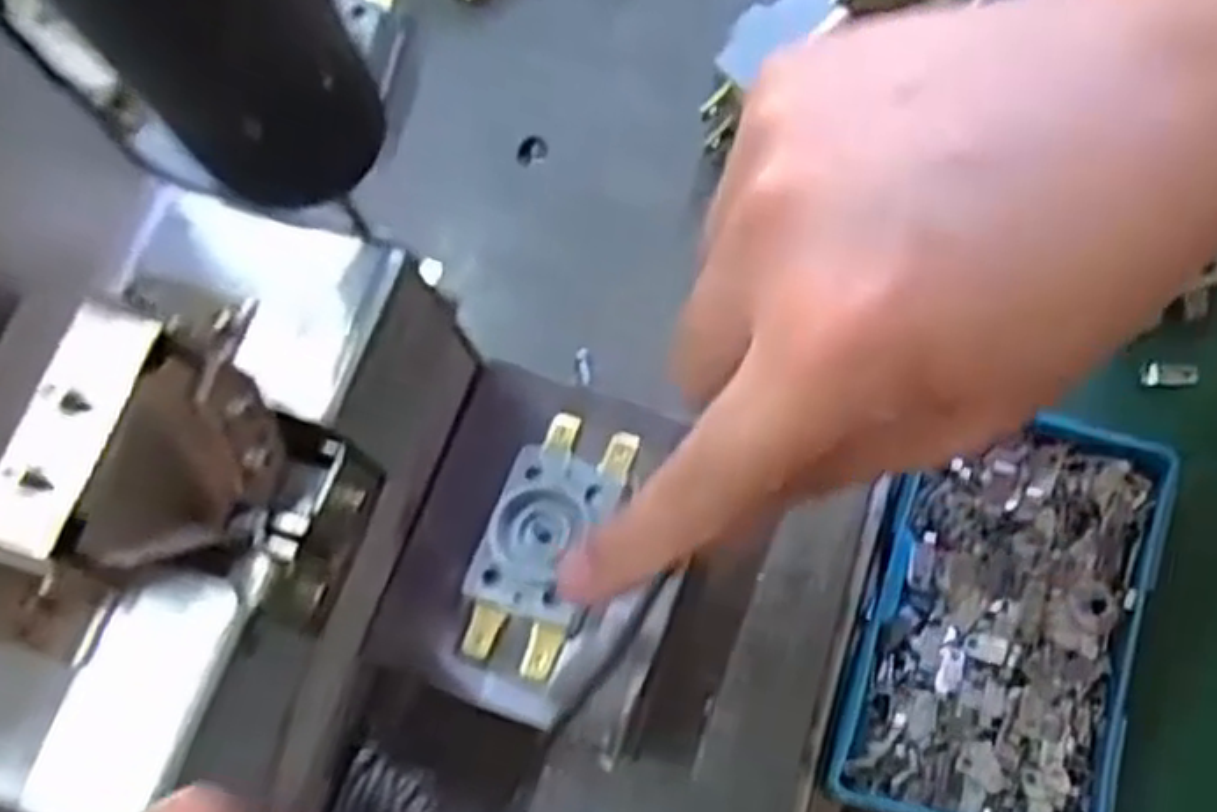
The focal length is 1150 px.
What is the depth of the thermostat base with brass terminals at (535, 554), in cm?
26.9
